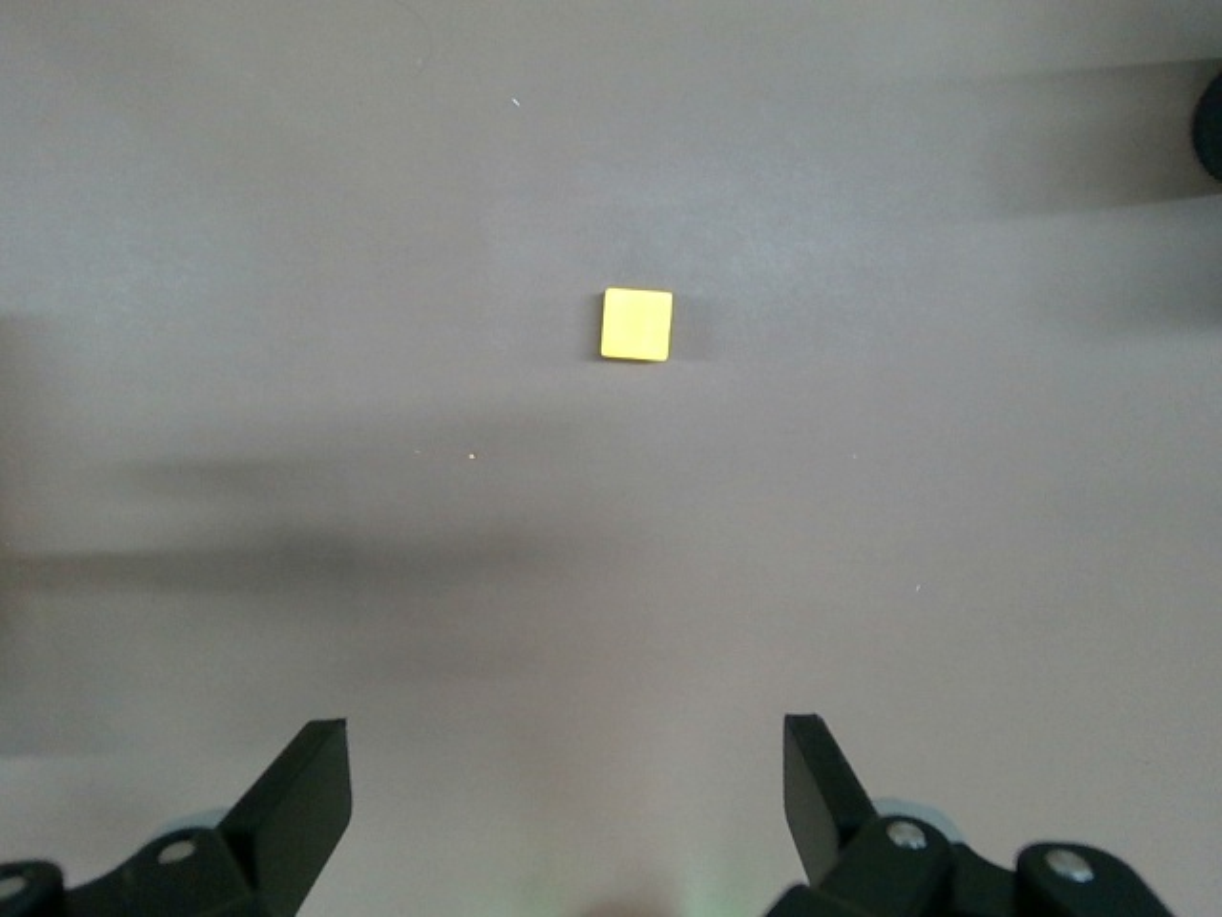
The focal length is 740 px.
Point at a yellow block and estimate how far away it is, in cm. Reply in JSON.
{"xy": [634, 316], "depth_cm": 54.6}
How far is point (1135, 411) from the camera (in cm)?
59.5
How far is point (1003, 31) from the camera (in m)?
0.54
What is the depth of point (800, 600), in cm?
62.9
